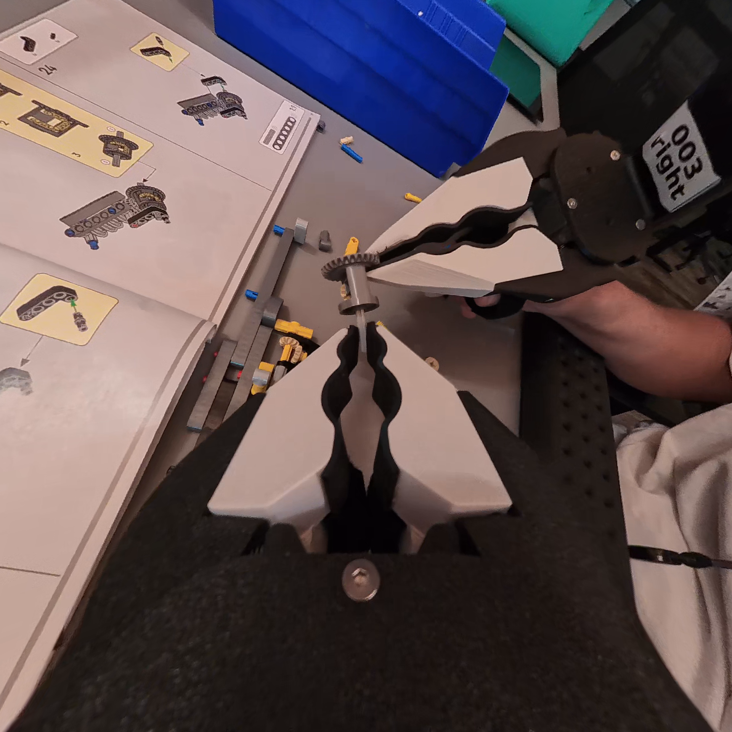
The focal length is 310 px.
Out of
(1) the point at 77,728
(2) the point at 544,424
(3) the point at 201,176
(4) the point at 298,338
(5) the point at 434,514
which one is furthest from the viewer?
(2) the point at 544,424

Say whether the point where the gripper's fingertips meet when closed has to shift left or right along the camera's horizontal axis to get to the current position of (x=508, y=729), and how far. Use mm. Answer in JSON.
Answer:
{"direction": "right", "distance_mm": 17}

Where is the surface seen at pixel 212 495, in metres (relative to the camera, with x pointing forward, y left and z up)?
(0.066, 0.033, -0.028)

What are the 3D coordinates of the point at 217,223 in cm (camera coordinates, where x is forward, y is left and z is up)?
(21.1, 10.2, 9.8)

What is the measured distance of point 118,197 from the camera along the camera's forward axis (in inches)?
7.38

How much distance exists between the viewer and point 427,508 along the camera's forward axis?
6.6cm

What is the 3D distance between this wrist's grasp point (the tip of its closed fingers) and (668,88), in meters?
1.248

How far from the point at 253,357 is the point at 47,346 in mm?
88

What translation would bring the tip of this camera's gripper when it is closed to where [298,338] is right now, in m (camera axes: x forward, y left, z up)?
(0.041, 0.043, 0.003)

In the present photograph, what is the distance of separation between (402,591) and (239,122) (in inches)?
13.33

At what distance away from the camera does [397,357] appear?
0.373 feet

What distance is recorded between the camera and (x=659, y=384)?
34.5cm

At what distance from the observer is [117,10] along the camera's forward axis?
0.251 meters

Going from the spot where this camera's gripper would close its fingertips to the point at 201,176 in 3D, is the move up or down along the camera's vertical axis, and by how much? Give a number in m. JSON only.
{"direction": "up", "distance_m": 0.122}

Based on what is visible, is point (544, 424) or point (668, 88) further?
point (668, 88)

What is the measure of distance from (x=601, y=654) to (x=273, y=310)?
18.6 centimetres

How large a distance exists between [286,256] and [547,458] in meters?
0.242

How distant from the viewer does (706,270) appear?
3202 mm

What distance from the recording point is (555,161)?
0.160 meters

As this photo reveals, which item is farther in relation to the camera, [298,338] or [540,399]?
[540,399]

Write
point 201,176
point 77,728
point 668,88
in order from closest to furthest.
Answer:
point 77,728 < point 201,176 < point 668,88

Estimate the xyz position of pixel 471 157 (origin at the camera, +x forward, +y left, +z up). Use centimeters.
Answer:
(33.4, -11.5, 22.7)

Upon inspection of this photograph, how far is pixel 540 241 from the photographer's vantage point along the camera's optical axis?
15.7 cm

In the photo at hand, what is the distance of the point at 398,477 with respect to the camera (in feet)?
0.232

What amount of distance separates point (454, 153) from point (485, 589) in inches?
15.72

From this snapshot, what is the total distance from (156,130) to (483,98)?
280 mm

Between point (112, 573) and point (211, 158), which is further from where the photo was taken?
point (211, 158)
